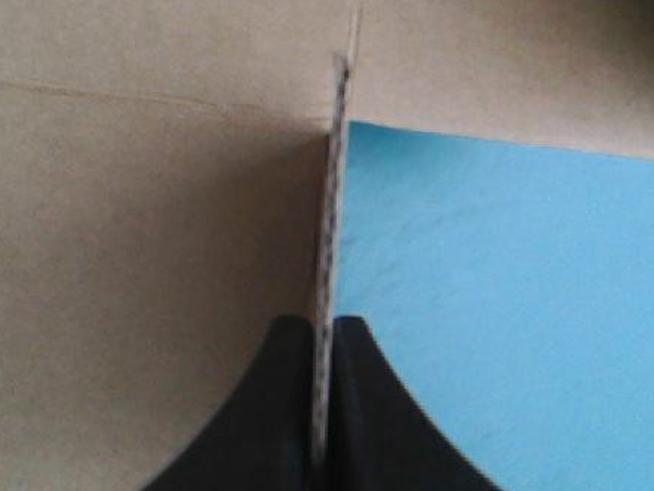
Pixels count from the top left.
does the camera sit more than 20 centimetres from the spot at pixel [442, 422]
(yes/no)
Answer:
Yes.
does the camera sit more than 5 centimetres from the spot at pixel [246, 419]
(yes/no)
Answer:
Yes.
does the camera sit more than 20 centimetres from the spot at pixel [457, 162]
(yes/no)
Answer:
Yes.
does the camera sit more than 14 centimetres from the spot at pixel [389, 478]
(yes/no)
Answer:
No.
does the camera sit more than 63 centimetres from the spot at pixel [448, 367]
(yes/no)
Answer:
No.
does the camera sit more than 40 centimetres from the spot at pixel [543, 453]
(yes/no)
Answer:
No.
